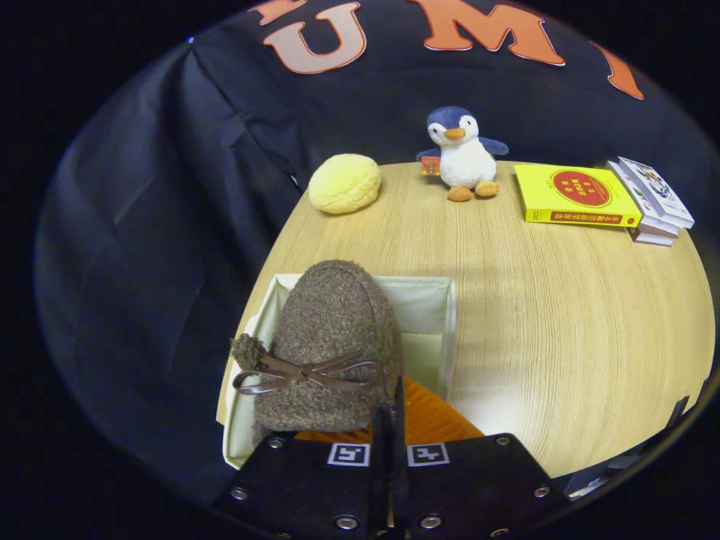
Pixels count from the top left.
**What distance separates the yellow book near column 575, row 196 from the point at column 328, row 280 (centimeters)? Answer in JSON.**
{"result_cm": 48.7}

**What distance separates the wooden table near column 538, row 315 from the round yellow bun-shaped toy near column 344, row 182 (centimeters)? Answer in JSON.**
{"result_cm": 46.0}

**What distance separates the cream fabric storage box near column 429, row 311 from the shoe near column 328, row 337 (centimeters)? Answer in JSON.**
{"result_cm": 14.9}

**What distance separates the plush penguin near column 463, row 154 from the point at column 204, row 335 (centimeters)? Answer in JSON.**
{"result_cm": 103.6}

**What distance separates the point at column 494, row 297 from the point at column 385, row 232 (centimeters)? Answer in JSON.**
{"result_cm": 25.7}

**What distance separates the point at column 559, row 347 from the point at column 389, row 155 (centimeters)? Answer in JSON.**
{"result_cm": 80.6}

